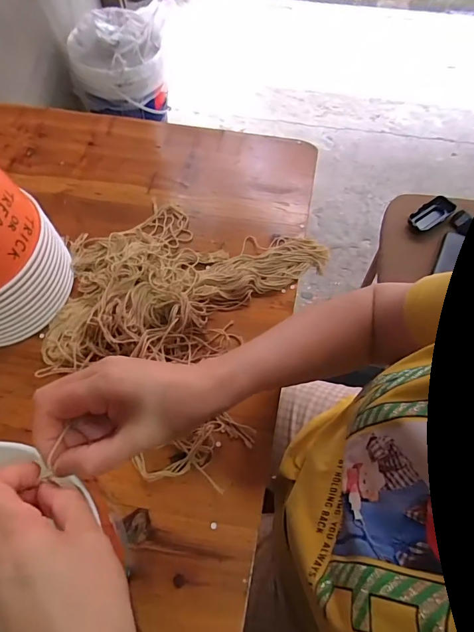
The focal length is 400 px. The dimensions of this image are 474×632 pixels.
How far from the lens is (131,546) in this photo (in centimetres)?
36.1

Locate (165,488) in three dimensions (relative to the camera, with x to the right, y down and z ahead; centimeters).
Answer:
(-6.8, 16.6, 38.3)

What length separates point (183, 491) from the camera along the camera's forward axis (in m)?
0.38

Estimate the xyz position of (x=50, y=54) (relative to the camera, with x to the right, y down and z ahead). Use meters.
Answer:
(-0.581, -0.814, 1.241)

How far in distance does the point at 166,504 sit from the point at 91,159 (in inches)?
18.78

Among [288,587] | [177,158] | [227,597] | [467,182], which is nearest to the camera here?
[227,597]

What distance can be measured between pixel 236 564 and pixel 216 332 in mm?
224

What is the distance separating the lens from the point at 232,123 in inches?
64.30

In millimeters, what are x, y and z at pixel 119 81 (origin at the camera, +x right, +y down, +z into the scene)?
(-352, -699, 1193)

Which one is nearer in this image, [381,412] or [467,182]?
[381,412]

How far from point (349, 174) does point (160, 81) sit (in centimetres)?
72.6

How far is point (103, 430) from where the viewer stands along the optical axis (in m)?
0.28

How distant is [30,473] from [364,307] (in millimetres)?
312

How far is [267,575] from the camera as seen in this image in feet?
1.58

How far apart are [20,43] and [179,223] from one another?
103.4 cm

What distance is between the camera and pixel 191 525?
14.54 inches

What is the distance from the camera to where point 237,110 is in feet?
5.45

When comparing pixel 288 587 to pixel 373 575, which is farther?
pixel 288 587

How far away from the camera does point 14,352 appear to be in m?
0.44

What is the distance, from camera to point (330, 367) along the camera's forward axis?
1.316 feet

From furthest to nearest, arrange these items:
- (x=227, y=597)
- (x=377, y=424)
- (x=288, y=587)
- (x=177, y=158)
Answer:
(x=177, y=158)
(x=288, y=587)
(x=227, y=597)
(x=377, y=424)

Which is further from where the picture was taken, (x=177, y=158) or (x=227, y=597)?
(x=177, y=158)

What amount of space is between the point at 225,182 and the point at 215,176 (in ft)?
0.06
